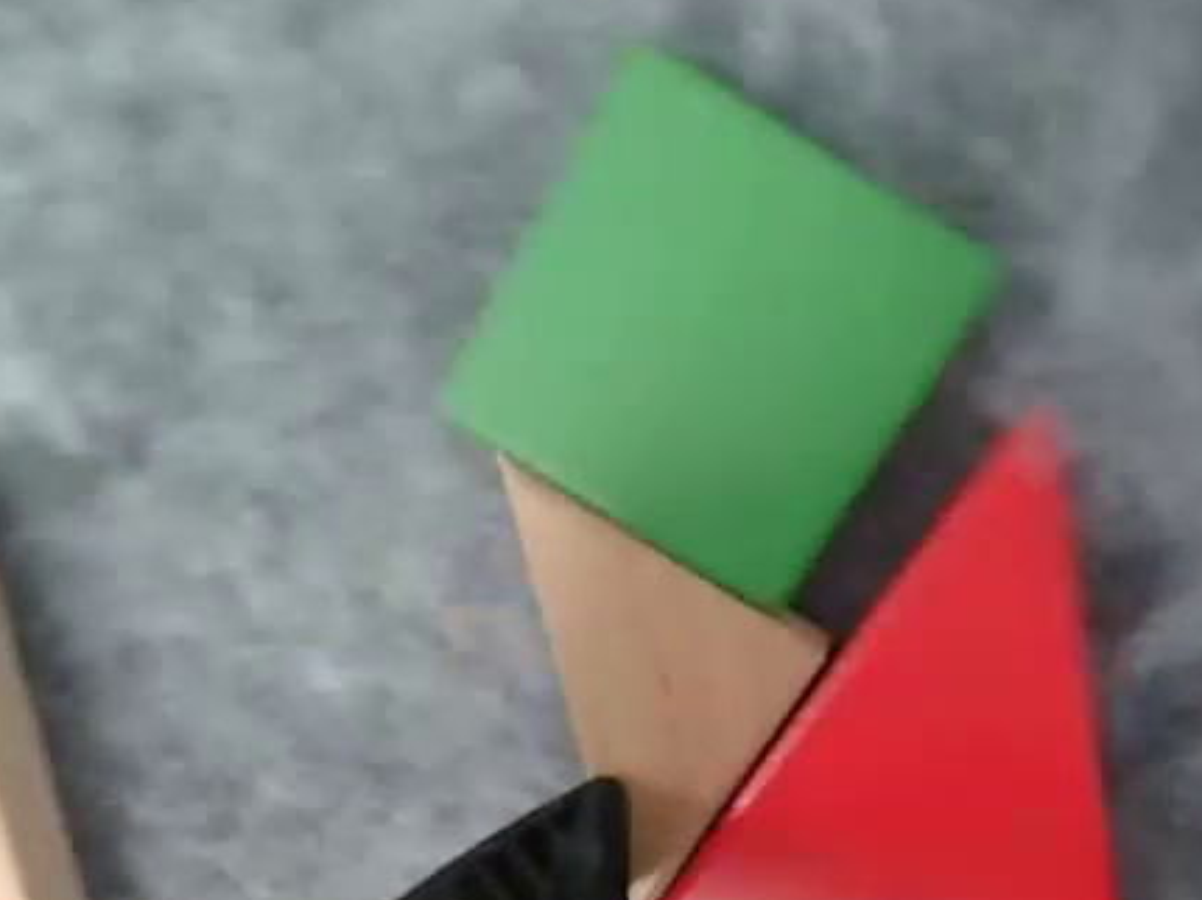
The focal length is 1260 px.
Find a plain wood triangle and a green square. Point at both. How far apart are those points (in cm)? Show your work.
Plain wood triangle: pixel (658, 669), depth: about 11.8 cm
Green square: pixel (717, 322), depth: about 10.6 cm
Offset across the image: about 3.0 cm
Depth offset = 11.8 - 10.6 = 1.2 cm
Total distance = sqrt(offset across the image^2 + depth offset^2) = sqrt(3.0^2 + 1.2^2) = 3.2 cm
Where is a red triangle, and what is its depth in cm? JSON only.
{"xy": [923, 800], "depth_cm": 11.1}
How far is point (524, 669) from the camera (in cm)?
12.4
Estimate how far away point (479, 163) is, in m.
0.11
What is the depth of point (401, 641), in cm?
12.4
